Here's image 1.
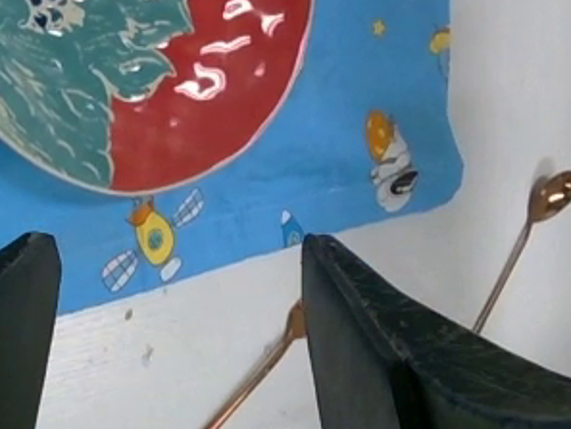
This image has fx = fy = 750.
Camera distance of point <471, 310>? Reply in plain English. As far as I can tell, point <471, 310> is 62.5cm from the camera.
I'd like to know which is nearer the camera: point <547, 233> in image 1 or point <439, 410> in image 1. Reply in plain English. Of point <547, 233> in image 1 and point <439, 410> in image 1, nearest the camera position is point <439, 410> in image 1.
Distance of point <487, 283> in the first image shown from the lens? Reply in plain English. The estimated depth of point <487, 283> in the first image shown from the camera is 63.4cm.
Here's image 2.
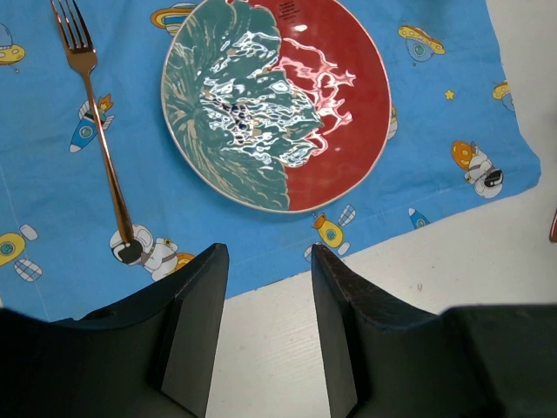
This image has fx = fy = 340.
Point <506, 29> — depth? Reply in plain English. From the viewpoint of this photo, point <506, 29> is 39.6cm away.
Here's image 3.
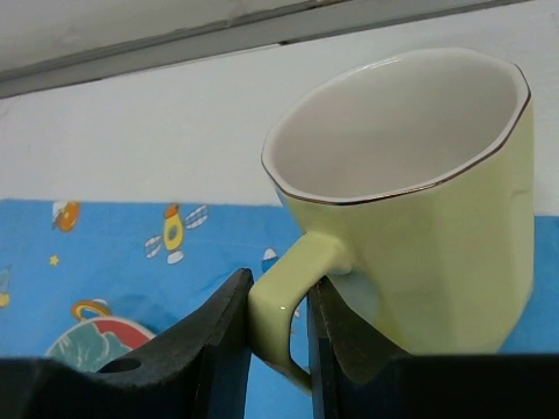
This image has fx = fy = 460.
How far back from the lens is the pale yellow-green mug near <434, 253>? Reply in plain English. The pale yellow-green mug near <434, 253> appears at a camera distance of 13.2cm.
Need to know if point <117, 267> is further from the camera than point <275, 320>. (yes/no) yes
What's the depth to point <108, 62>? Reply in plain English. The distance from the camera to point <108, 62> comes out to 45.2cm.
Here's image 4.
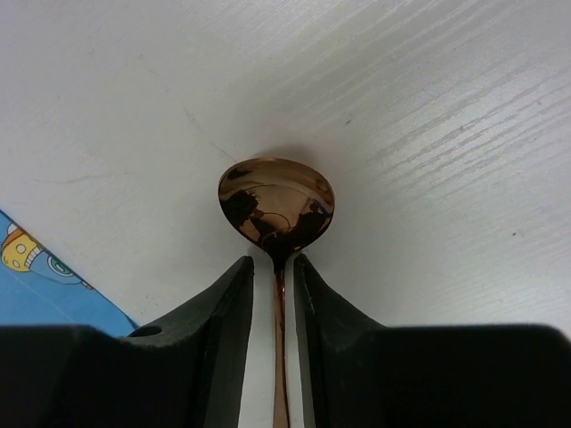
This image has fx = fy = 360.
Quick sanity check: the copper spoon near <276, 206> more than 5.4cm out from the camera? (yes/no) yes
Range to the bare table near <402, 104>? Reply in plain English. From the viewpoint of this photo, the bare table near <402, 104> is 11.3cm away.
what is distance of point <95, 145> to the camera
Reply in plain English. Along the camera's viewing axis, point <95, 145> is 13.1cm out.
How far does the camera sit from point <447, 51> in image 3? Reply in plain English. The camera sees point <447, 51> in image 3 at a depth of 16.3cm.
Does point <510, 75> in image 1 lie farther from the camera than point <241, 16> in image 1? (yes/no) yes
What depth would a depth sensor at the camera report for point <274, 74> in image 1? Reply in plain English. The range from the camera to point <274, 74> in image 1 is 39.6cm.
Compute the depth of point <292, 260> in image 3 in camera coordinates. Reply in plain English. Relative to the camera, point <292, 260> in image 3 sits at a depth of 13.6cm.
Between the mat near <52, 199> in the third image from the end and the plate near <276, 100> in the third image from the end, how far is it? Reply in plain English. The distance separating the plate near <276, 100> in the third image from the end and the mat near <52, 199> in the third image from the end is roughly 21.6cm.
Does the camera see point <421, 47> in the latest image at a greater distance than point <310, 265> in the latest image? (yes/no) no
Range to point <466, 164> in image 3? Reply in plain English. The distance from the camera to point <466, 164> in image 3 is 12.1cm.
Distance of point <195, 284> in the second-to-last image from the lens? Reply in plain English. The depth of point <195, 284> in the second-to-last image is 31.8cm.
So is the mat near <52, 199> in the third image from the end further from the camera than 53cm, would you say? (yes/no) no
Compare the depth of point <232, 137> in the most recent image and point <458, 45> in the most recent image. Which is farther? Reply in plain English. Comparing how far point <232, 137> in the most recent image and point <458, 45> in the most recent image are from the camera, the farther is point <232, 137> in the most recent image.
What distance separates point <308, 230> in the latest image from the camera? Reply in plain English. Point <308, 230> in the latest image lies at roughly 12.5cm from the camera.
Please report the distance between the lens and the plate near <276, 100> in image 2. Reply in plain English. The distance from the camera to the plate near <276, 100> in image 2 is 32.4cm.
